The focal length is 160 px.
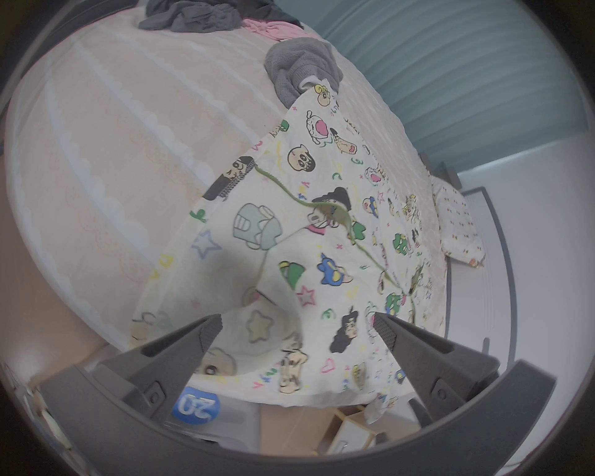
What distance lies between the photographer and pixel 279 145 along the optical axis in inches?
6.82

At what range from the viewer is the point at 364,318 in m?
0.21

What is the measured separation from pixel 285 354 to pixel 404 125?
1.75m

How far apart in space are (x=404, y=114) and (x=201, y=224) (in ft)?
5.54

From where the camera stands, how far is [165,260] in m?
0.10

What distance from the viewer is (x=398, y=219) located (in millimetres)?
343

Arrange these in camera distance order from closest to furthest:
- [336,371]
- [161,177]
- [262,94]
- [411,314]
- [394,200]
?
[161,177] → [336,371] → [262,94] → [411,314] → [394,200]

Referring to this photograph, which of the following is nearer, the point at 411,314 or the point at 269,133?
the point at 269,133

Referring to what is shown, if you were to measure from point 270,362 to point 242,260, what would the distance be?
0.10 m

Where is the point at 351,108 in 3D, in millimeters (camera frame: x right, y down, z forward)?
(156, -363, 361)

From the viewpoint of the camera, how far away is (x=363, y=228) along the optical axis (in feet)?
0.74

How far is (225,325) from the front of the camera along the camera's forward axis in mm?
111

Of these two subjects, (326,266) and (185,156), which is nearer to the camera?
(185,156)

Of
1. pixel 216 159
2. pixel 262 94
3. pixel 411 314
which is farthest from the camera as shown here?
pixel 411 314

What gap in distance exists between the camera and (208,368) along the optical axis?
8.5 cm

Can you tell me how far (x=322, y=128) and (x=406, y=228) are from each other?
32.2 centimetres

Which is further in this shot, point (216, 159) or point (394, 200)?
point (394, 200)

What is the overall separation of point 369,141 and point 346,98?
16.1cm

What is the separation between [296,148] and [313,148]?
3.1 cm

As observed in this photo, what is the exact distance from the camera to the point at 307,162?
19.8 cm

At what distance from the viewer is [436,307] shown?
0.51m

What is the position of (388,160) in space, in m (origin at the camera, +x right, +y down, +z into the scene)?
(0.278, -0.232, 0.415)

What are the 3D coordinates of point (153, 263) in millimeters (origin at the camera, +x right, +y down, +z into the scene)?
(-104, 19, 92)
